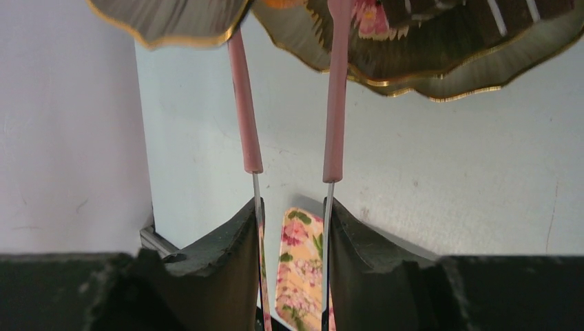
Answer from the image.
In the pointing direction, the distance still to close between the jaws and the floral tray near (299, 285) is 63 millimetres.
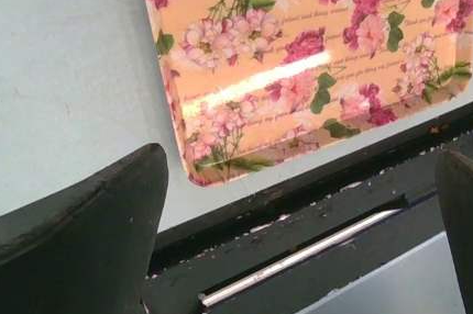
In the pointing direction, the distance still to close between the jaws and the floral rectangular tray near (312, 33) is 200 millimetres.
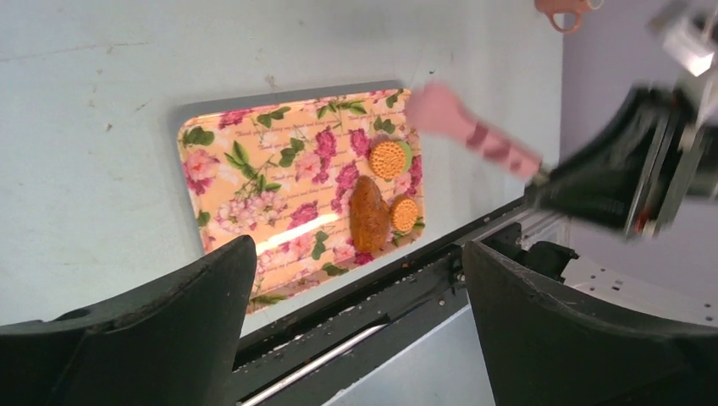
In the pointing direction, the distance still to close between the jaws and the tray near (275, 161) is 202 millimetres.
